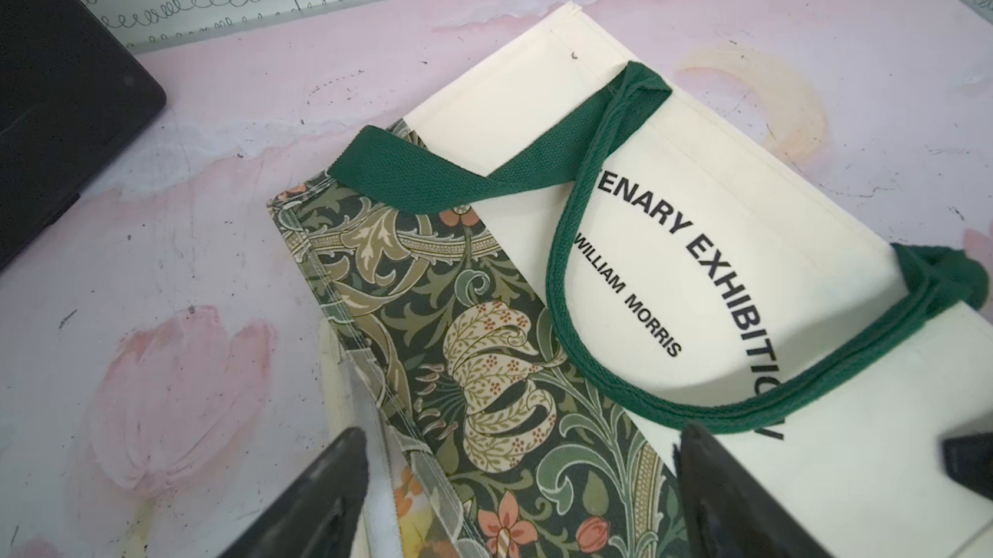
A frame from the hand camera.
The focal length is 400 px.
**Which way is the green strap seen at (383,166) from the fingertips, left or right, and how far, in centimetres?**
left by 10.1

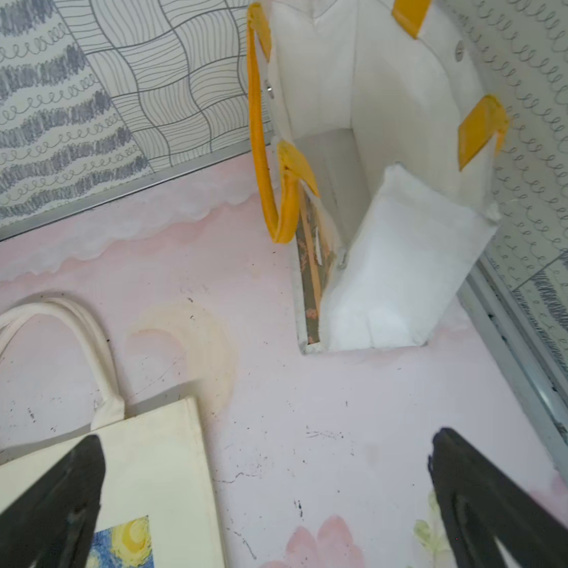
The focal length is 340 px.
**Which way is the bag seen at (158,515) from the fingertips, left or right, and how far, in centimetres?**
left by 10.6

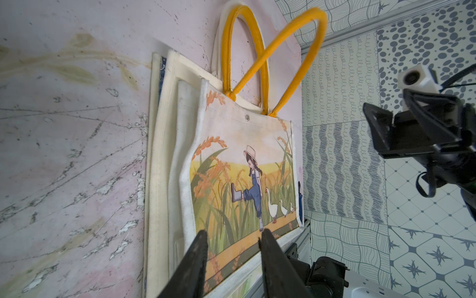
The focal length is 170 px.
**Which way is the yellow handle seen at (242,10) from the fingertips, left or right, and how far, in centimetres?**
right by 1.3

